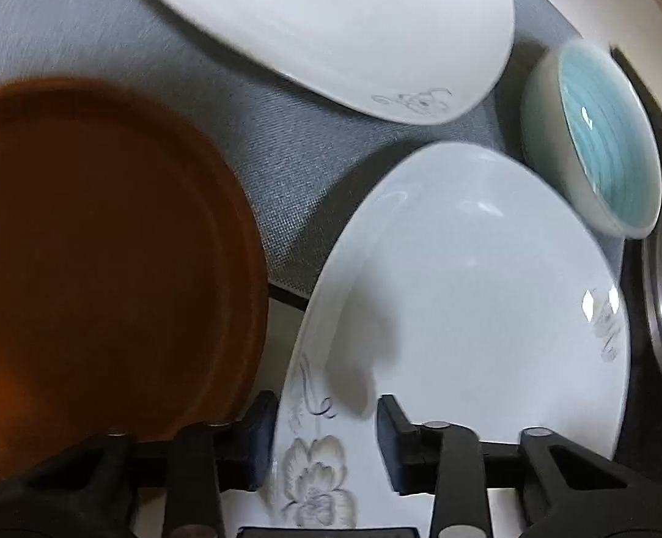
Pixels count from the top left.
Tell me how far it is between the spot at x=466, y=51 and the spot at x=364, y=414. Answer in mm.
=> ~168 millimetres
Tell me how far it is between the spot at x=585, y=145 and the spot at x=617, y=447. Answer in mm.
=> ~207 millimetres
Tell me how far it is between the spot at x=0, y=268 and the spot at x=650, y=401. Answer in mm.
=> ~409 millimetres
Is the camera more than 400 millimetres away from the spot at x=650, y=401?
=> No.
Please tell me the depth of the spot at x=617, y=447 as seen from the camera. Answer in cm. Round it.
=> It's roughly 26 centimetres from the lens.
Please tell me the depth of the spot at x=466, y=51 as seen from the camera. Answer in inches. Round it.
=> I'd estimate 8 inches.
